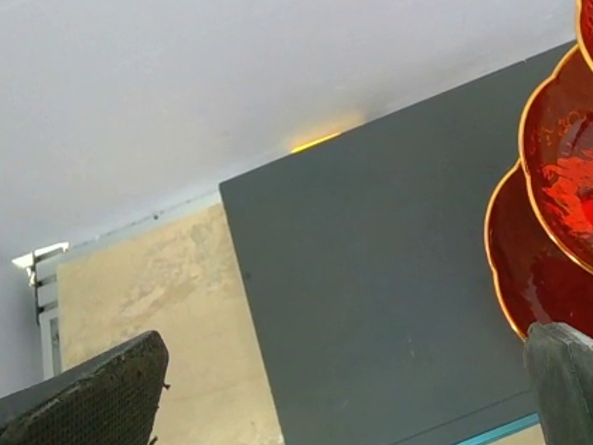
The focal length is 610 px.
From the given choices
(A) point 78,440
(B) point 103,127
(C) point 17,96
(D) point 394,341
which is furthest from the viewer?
(B) point 103,127

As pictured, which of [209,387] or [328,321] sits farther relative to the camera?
[209,387]

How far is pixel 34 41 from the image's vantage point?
47.5 cm

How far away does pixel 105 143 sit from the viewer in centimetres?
57.0

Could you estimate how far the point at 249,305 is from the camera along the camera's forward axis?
0.501 meters

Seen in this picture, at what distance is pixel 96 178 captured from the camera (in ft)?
1.978

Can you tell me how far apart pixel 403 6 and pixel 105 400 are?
1.544 ft

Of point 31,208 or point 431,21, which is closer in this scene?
point 431,21

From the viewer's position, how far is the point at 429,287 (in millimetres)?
459

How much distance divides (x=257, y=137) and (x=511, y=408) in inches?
13.72

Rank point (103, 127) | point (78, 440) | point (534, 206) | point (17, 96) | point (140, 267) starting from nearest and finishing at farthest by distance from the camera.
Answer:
point (78, 440), point (534, 206), point (17, 96), point (103, 127), point (140, 267)

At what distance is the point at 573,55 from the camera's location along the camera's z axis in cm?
34.1

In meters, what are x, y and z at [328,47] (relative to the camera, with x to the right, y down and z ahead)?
(0.029, -0.152, 0.534)

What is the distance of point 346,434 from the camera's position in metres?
0.430

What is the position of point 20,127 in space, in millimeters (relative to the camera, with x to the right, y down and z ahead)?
(-223, -77, 537)

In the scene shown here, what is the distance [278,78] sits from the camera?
55.2 cm

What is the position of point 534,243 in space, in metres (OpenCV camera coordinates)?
(0.171, 0.015, 0.418)

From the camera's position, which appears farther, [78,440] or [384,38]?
[384,38]

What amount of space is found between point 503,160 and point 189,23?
0.271 meters

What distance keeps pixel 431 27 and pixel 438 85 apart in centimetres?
7.6

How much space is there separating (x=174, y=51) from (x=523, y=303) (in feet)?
1.094

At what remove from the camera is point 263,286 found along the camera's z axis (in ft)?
1.658

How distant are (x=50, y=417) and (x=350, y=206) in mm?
422
